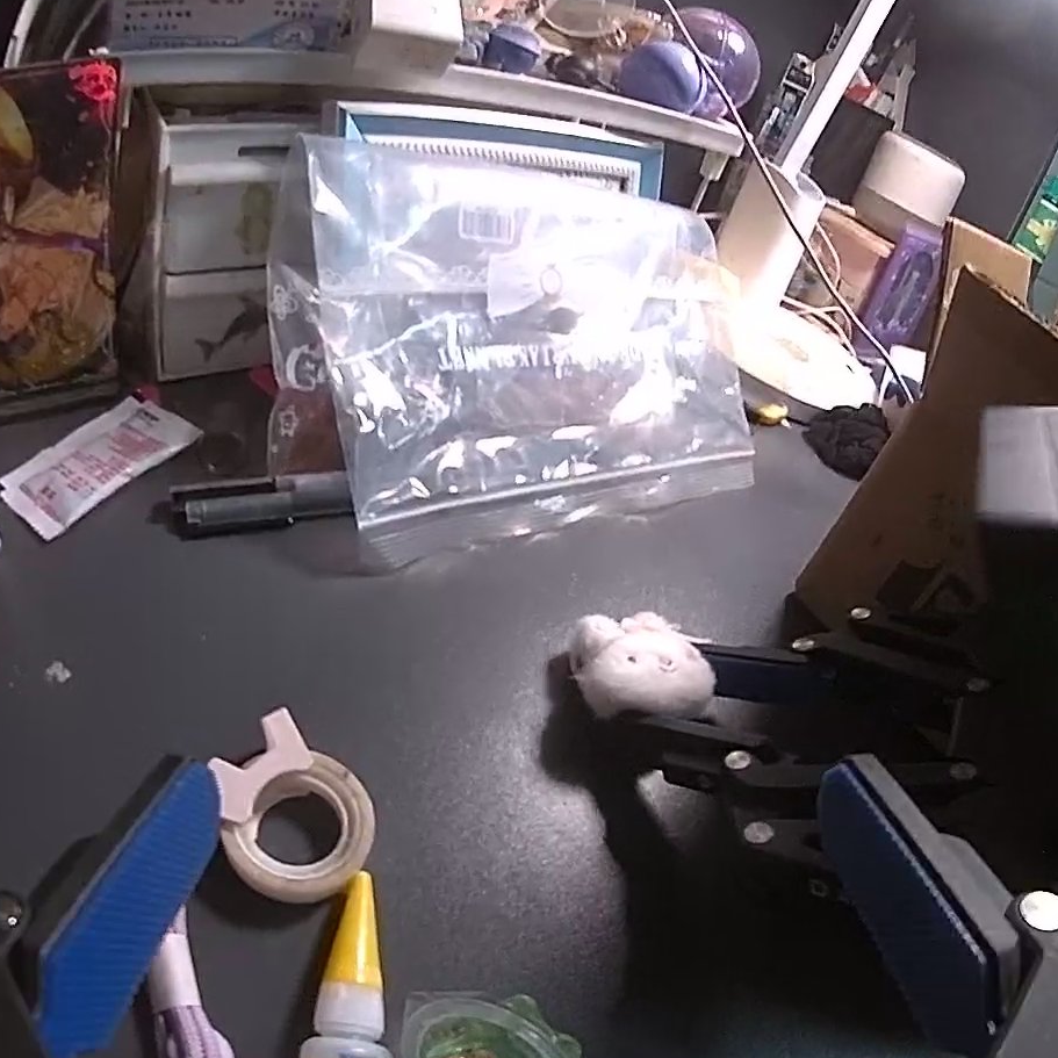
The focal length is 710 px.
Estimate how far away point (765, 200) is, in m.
0.439
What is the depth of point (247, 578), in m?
0.239
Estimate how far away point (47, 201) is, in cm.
21.3
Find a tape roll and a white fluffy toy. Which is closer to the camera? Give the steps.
Tape roll: pixel (319, 880), depth ≈ 16.3 cm
White fluffy toy: pixel (641, 666), depth ≈ 22.0 cm
Comparison: 16.3 < 22.0
Answer: tape roll
